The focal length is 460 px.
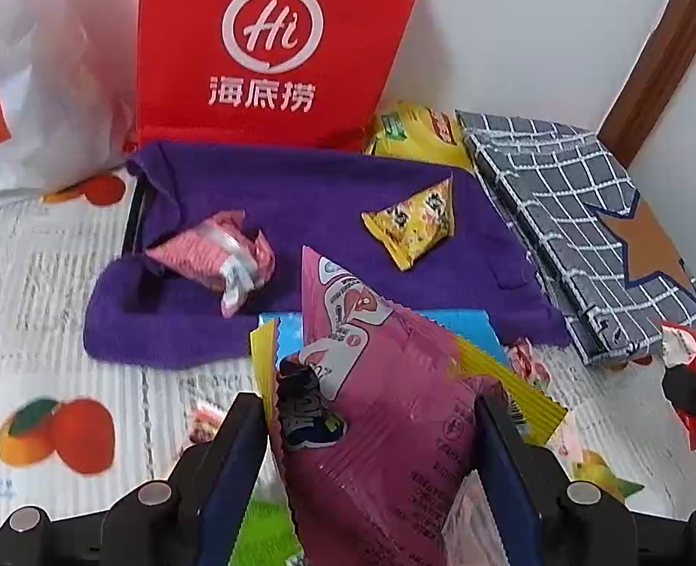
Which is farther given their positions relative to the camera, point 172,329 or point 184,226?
point 184,226

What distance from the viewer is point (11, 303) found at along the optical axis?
0.278 m

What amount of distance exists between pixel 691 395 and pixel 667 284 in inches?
14.53

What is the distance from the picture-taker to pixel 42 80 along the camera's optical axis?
0.895 ft

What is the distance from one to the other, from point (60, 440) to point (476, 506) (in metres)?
0.264

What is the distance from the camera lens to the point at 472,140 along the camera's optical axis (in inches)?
18.85

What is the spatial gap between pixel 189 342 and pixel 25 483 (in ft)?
0.461

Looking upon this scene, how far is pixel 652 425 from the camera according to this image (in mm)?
344

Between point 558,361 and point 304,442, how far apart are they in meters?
0.333

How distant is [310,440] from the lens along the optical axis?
10.5 cm

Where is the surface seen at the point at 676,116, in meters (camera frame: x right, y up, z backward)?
(0.509, 0.262, -0.552)

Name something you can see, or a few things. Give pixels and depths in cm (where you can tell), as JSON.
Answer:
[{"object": "purple-pink snack bag", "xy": [383, 425], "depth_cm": 10.3}, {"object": "yellow-edged packet", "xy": [516, 401]}]

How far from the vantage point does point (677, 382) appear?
0.561 ft

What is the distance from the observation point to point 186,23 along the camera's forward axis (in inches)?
12.41

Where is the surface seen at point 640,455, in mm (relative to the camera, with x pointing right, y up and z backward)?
(249, -148, -319)

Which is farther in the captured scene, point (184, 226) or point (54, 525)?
point (184, 226)

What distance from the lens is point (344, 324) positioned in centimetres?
12.0

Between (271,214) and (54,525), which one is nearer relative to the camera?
(54,525)
